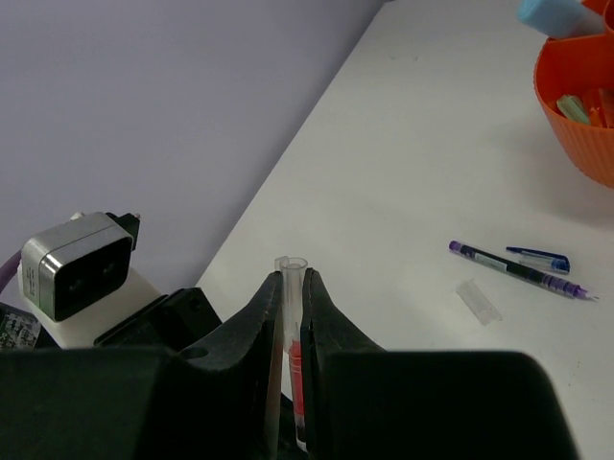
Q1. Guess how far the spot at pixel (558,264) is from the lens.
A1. ~11.1 inches.

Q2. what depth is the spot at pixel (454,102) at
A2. ~17.5 inches.

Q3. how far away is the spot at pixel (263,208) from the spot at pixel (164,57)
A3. ~10.8 inches.

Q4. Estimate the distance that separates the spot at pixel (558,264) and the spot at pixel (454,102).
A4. ~9.5 inches.

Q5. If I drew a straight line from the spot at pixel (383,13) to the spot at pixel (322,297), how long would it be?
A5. ~28.1 inches.

